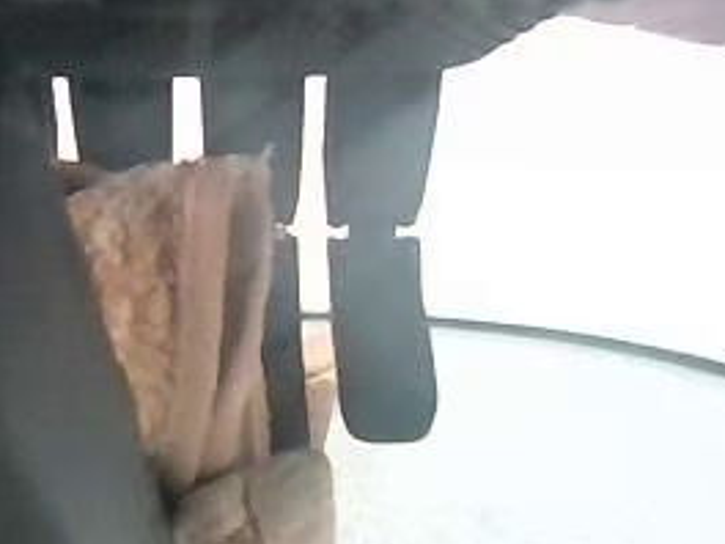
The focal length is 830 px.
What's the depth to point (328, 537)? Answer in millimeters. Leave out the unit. 101
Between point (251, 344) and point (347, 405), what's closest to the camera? point (251, 344)
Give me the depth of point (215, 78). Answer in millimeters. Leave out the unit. 77
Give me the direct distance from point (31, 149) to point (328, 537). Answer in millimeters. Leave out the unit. 64
